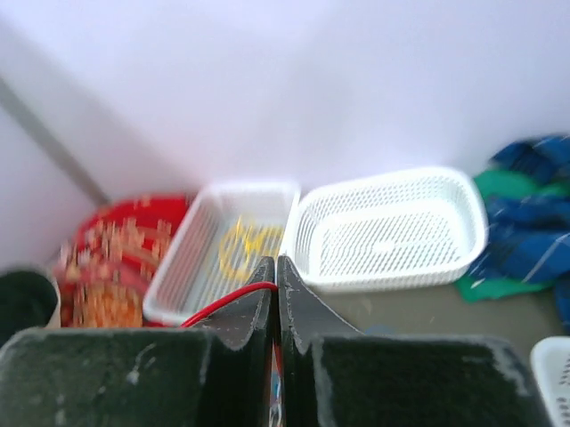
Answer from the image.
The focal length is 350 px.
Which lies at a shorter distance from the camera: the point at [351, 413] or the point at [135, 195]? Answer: point at [351, 413]
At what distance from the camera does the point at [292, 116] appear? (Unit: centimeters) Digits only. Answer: 67.0
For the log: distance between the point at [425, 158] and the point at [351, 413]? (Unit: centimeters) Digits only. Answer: 72.4
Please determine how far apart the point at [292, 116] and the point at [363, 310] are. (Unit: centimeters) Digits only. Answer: 39.7
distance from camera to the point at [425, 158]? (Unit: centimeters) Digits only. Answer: 68.7
